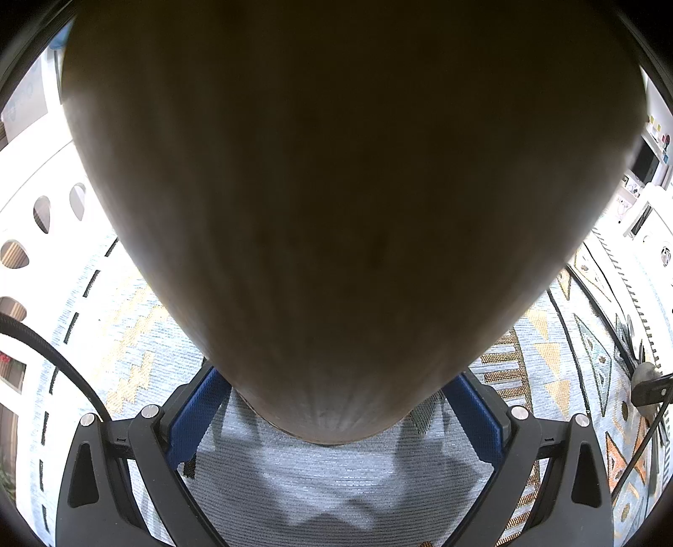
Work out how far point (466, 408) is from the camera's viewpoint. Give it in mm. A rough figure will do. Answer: 82 millimetres.
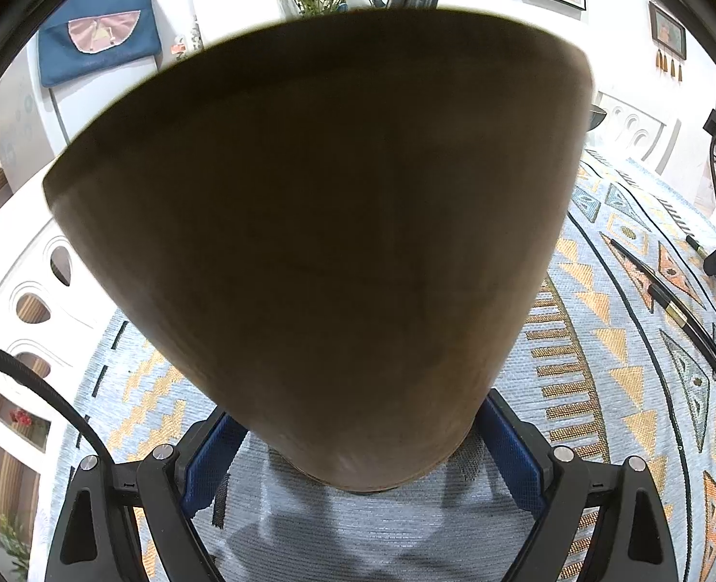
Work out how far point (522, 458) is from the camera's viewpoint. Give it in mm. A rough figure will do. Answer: 67 millimetres.
